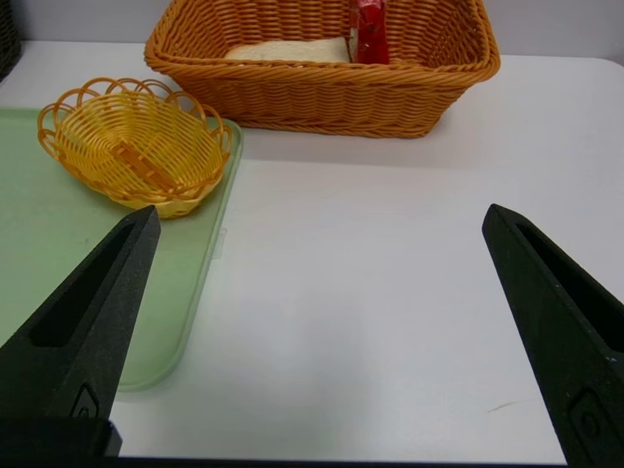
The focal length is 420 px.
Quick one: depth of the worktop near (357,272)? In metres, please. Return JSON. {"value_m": 0.315}
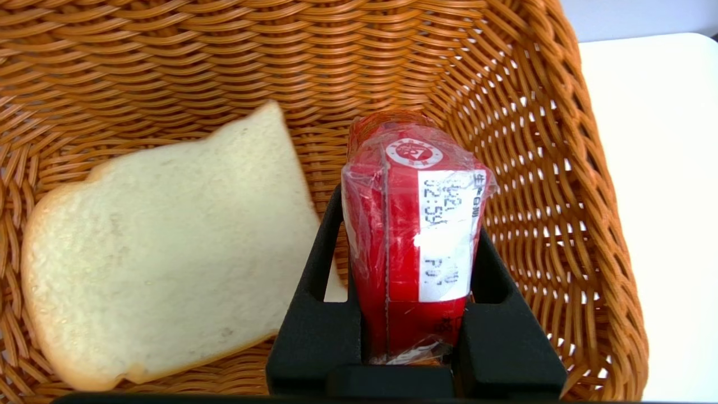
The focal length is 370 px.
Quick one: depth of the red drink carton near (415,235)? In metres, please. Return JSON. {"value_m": 0.076}
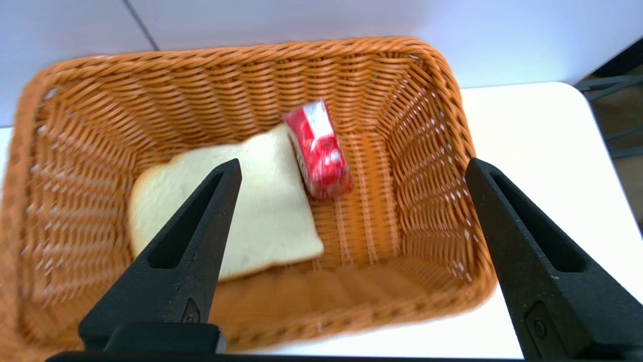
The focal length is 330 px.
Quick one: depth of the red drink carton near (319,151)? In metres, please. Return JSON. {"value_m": 0.194}
